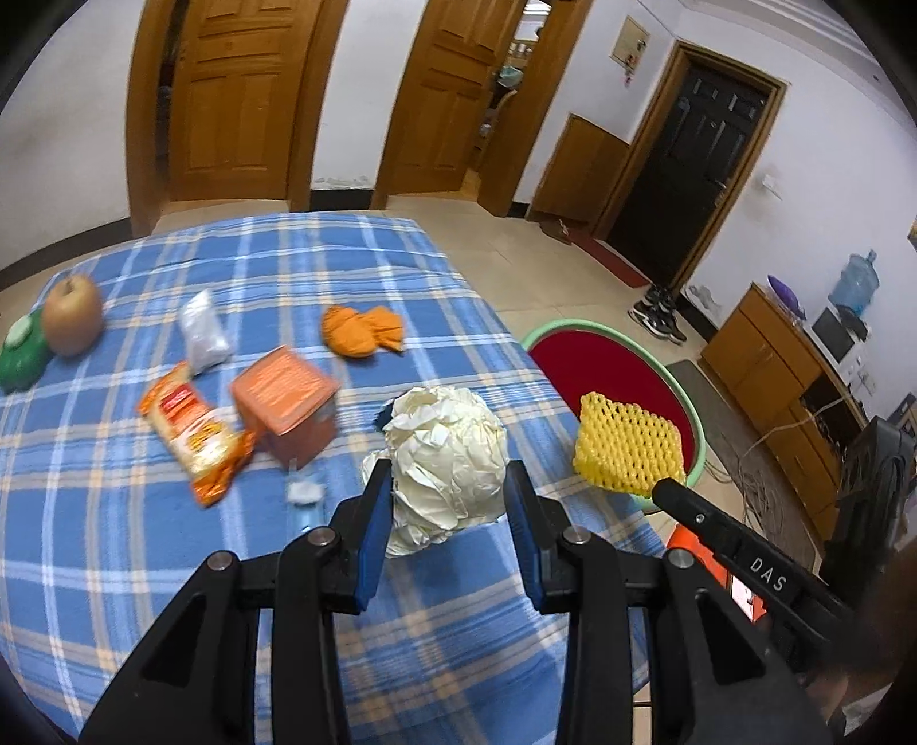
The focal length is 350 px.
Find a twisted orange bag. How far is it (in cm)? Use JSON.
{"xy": [357, 332], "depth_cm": 25.0}
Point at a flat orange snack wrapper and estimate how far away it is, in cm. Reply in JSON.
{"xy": [192, 435], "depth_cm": 15.7}
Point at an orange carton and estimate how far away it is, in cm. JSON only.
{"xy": [287, 402], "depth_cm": 16.8}
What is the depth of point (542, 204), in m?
2.294
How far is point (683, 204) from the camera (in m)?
1.981
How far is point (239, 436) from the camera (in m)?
0.171
